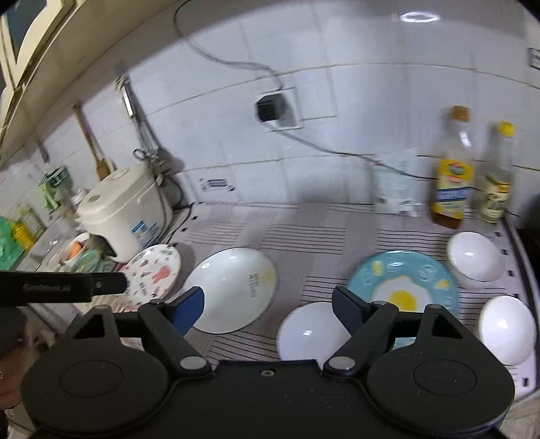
What's the depth to the spot at (277,124), in metres? Answer in a sentence.
Answer:
In this image, the depth of the spot at (277,124) is roughly 0.492 m.
Find which of the spot at (277,147) and the spot at (342,118) lies farther from the camera. Answer in a sentence.
Answer:
When the spot at (277,147) and the spot at (342,118) are compared by camera distance, the farther is the spot at (277,147).
How distant is the spot at (342,118) from the spot at (380,308), in metres? Answer in a sentence.
Answer:
The direct distance between the spot at (380,308) and the spot at (342,118) works out to 0.444 m.
What depth does the camera see the spot at (285,324) at, in metres? Answer in a sentence.
Answer:
The distance from the camera to the spot at (285,324) is 0.336 m.
Could you tell me how far apart the spot at (277,256) and the spot at (440,200) really are, in metres? Answer in a sentence.
Answer:
The straight-line distance between the spot at (277,256) and the spot at (440,200) is 0.360 m.
Which is closest to the camera between the spot at (380,308) and the spot at (277,256)? Answer in a sentence.
Answer:
Between the spot at (380,308) and the spot at (277,256), the lens is nearest to the spot at (380,308).
